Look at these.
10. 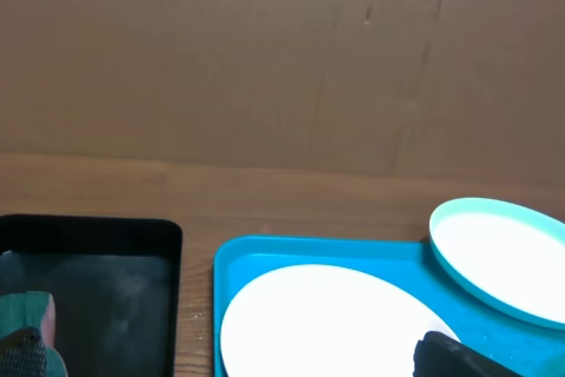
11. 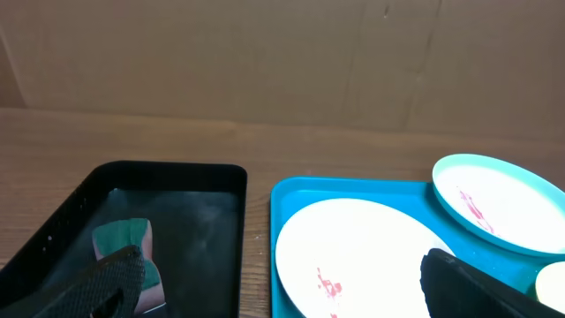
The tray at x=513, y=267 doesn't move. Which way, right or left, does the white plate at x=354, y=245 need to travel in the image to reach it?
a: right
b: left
a: right
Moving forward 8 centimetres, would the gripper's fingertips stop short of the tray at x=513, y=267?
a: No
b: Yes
b: Yes
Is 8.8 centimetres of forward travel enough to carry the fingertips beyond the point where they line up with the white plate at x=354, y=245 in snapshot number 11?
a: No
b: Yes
a: No
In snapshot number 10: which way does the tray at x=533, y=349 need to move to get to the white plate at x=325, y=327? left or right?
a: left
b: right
a: left
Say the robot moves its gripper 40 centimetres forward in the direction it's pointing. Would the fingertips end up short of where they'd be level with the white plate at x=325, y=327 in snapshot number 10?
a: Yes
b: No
b: No
